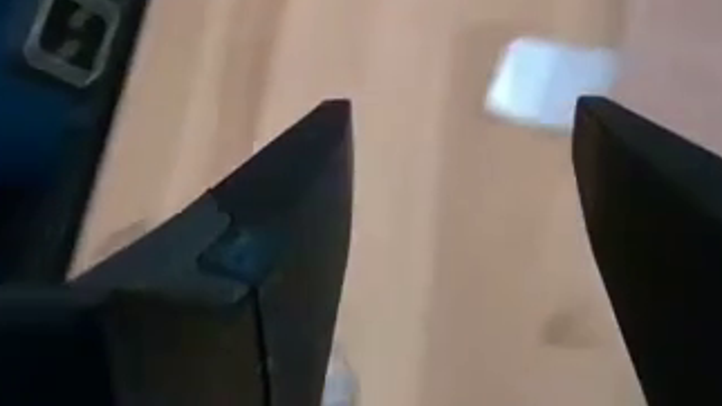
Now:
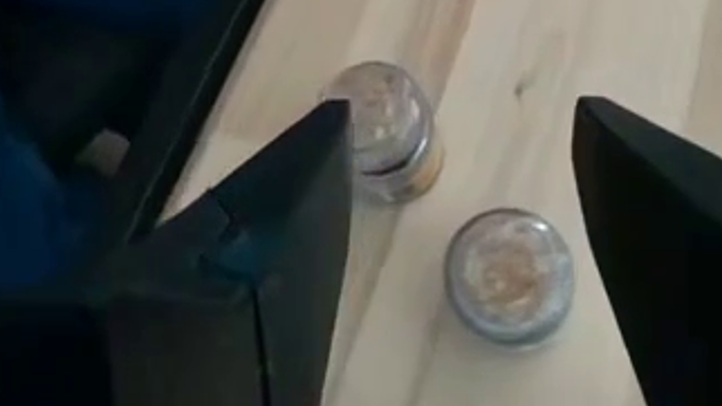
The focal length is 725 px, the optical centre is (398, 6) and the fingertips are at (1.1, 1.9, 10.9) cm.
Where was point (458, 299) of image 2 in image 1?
out of view
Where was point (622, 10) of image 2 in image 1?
[379, 101]
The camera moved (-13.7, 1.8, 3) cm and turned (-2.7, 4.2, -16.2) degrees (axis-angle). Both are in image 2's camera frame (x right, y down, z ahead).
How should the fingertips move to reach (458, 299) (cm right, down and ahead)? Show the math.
Same point in image 1: out of view, so can't triangulate
Depth ≈ 21.0 cm
Right of the camera = (x - centre x) * depth / focal length = (458 - 398) * 21.0 / 725 = 1.7 cm
Down from the camera = (y - centre y) * depth / focal length = (299 - 6) * 21.0 / 725 = 8.5 cm
From the fingertips = (right, down, depth) - fingertips = (1.7, 8.5, 21.0) - (1.1, 1.9, 10.9) = (0.6, 6.6, 10.1) cm
Between the fingers? no
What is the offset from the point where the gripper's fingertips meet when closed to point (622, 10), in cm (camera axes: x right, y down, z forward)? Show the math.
Same point in image 1: (379, 101)
Lens distortion: small
With the camera's turn undone = (379, 101) rotated by (2.7, -4.2, 16.2) degrees = (305, 51)
Shift in x = 305 - 622 = -317 px
Pixels from centre = 305 - 398 = -93 px
Depth = (focal length * move right - pixels from centre * move ahead) / shift = (725 * (-13.7) - (-93) * 3) / (-317) = (-9932.5 - (-279)) / (-317) = -9653.5 / (-317) = 30.5 cm
Right of the camera = (x - centre x) * depth / focal length = (622 - 398) * 30.5 / 725 = 9.4 cm
Down from the camera = (y - centre y) * depth / focal length = (10 - 6) * 30.5 / 725 = 0.2 cm
From the fingertips = (right, down, depth) - fingertips = (9.4, 0.2, 30.5) - (1.1, 1.9, 10.9) = (8.3, -1.7, 19.6) cm
Between the fingers? no
